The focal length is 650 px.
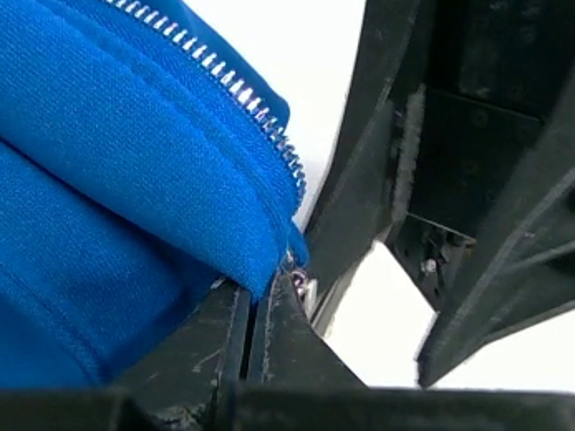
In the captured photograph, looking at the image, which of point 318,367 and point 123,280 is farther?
point 123,280

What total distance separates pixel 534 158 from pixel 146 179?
0.334 ft

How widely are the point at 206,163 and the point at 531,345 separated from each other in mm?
540

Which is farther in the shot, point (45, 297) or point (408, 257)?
point (408, 257)

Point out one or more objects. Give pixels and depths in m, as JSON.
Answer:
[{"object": "blue hem", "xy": [236, 232], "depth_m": 0.136}]

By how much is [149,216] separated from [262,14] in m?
0.378

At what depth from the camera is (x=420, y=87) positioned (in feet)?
0.701

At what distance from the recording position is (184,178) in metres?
0.142

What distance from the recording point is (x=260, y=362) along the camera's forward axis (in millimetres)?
92

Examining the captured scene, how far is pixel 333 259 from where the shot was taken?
20.2 cm

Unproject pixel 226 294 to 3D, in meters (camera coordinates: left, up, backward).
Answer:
(0.012, -0.015, -0.124)

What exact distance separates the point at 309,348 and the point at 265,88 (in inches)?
14.52

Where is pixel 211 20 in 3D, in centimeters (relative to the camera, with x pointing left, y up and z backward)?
(5.1, 13.1, -43.8)

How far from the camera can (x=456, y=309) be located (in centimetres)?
16.5

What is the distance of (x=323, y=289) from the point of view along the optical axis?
201 millimetres

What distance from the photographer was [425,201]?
0.785ft

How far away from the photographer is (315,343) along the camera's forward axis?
9.8 centimetres

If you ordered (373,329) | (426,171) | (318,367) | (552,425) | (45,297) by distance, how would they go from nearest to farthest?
(552,425) < (318,367) < (45,297) < (426,171) < (373,329)
